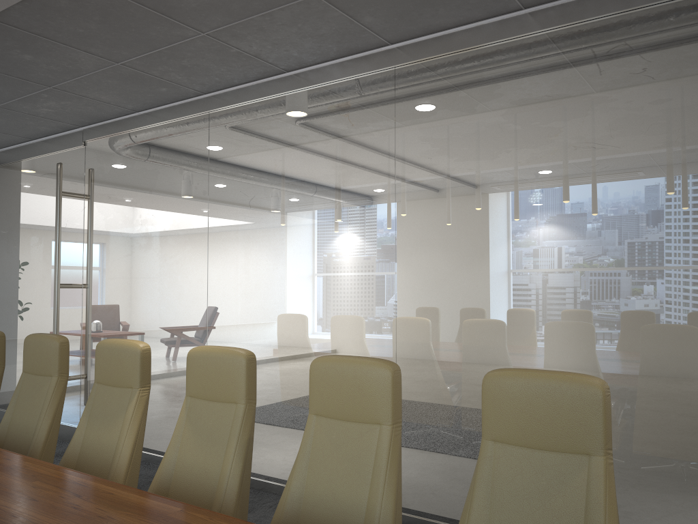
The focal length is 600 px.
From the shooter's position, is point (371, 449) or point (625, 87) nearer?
point (371, 449)

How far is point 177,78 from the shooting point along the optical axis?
519 cm

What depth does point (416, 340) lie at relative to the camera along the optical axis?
4.33 meters

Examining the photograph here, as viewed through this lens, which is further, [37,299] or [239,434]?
[37,299]

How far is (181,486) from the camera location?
2884 millimetres

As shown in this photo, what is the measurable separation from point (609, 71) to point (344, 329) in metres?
2.54

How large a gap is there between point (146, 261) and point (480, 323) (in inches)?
141

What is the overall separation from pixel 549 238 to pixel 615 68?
3.56 feet

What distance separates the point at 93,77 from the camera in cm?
517

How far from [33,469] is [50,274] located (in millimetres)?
4939

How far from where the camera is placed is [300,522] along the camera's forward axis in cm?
247

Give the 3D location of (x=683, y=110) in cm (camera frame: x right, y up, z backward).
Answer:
(189, 85, -342)

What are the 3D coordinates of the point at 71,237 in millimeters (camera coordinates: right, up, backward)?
(-3144, 275, -6860)

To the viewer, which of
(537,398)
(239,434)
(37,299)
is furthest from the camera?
(37,299)

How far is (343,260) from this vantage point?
4719mm

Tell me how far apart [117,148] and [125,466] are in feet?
13.8

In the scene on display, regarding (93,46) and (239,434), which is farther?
(93,46)

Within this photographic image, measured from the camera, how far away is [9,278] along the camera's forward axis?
25.0 ft

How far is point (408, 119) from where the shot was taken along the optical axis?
4.43 meters

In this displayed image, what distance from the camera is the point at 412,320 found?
4.35 meters

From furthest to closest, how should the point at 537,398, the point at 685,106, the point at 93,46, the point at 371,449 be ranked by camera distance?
1. the point at 93,46
2. the point at 685,106
3. the point at 371,449
4. the point at 537,398

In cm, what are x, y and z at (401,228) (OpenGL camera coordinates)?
(39, 25, -443)

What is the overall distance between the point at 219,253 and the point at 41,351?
1943mm
